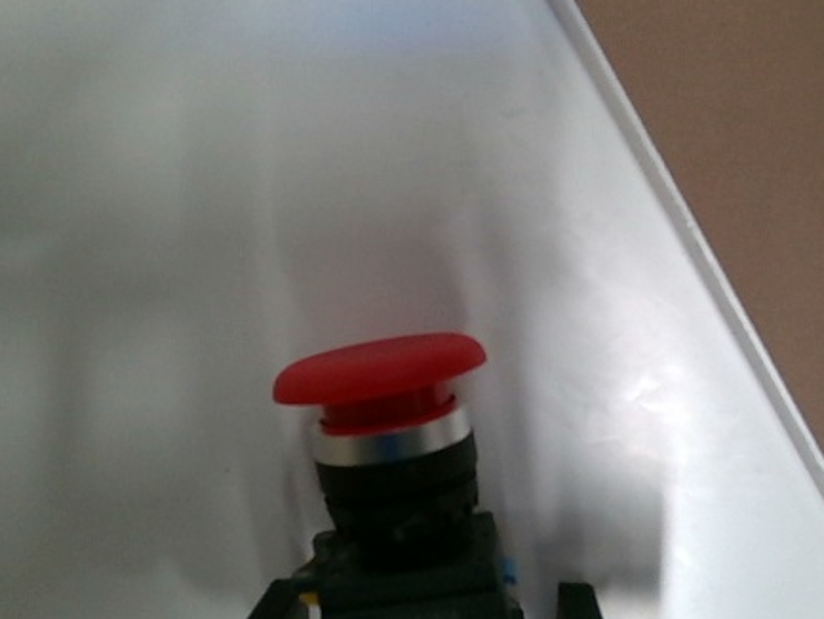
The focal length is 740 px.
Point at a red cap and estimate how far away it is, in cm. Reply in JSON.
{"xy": [377, 387], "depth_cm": 13.0}
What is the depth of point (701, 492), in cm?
15.8
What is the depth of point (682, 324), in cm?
15.6
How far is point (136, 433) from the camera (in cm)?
15.8
